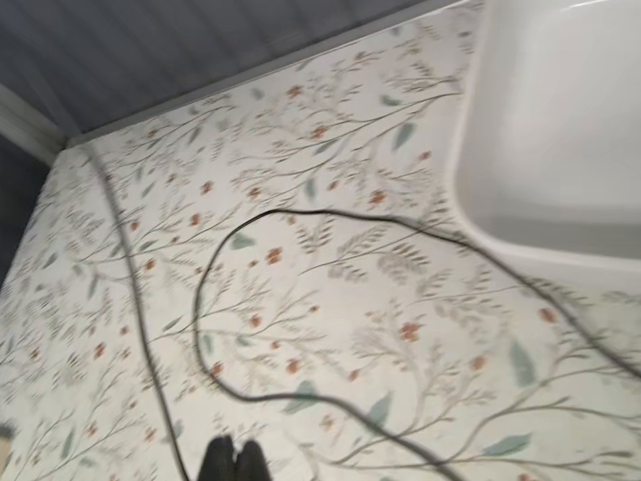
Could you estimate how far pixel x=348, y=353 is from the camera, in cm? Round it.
36
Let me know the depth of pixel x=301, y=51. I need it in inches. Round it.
21
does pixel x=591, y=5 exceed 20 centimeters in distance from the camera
yep
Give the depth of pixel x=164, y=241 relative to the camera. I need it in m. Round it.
0.51
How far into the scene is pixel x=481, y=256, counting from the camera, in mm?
350
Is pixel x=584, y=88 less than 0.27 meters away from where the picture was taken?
nope
